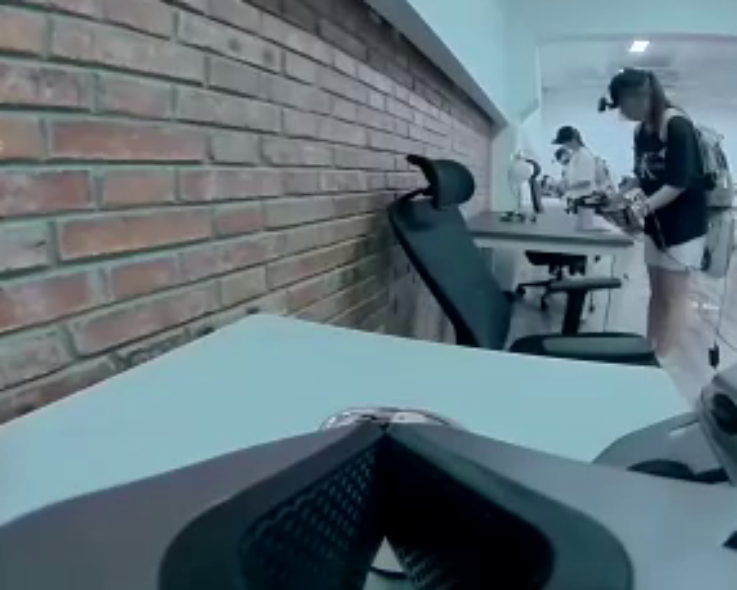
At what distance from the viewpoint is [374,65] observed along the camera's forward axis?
3.342 feet

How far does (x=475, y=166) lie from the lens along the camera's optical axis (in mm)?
2430

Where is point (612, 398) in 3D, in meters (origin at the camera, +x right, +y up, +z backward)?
(0.272, -0.125, -0.399)

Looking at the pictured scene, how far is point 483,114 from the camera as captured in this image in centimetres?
253.4

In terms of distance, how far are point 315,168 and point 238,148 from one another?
0.239m

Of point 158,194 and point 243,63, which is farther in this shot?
point 243,63

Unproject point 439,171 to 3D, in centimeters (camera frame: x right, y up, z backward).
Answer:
(20.1, 35.0, -105.7)

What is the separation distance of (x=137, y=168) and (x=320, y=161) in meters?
0.458

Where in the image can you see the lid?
(382, 416)

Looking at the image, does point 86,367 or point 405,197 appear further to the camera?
point 405,197

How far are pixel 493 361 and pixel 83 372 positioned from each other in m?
0.523

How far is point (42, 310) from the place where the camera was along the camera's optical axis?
390 mm

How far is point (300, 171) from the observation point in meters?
0.792

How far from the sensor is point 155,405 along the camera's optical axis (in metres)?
0.390

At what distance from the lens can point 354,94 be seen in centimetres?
94.5

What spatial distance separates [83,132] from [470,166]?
87.84 inches

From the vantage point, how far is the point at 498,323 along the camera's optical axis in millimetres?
1250

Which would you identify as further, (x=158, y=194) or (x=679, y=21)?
(x=679, y=21)
